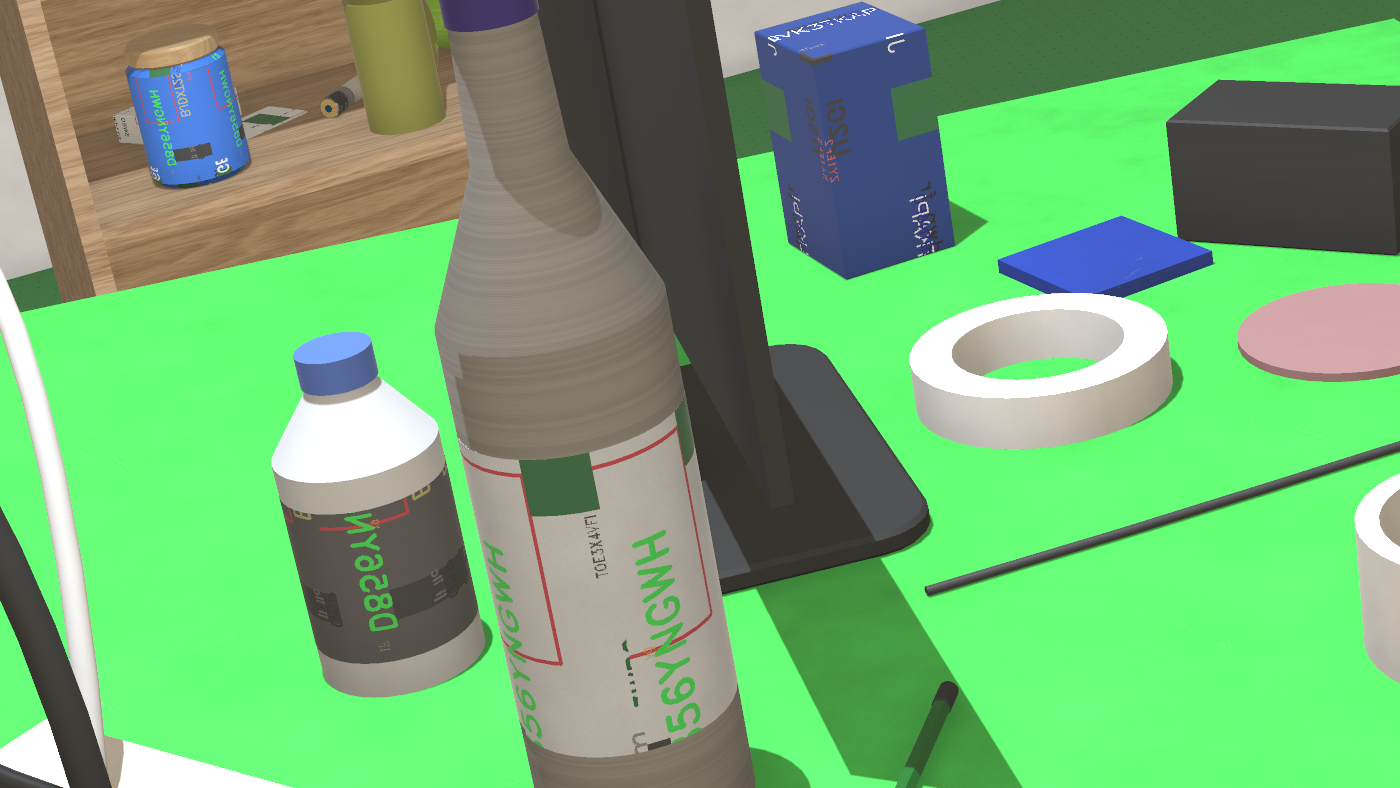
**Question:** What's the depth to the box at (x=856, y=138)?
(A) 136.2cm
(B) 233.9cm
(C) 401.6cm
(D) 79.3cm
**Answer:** A

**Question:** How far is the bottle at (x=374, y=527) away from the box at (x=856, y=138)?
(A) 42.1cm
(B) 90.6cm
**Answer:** A

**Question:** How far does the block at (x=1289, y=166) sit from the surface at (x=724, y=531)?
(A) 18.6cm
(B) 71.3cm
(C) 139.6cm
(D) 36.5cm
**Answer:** D

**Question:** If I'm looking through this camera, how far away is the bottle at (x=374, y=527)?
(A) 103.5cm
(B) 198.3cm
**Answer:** A

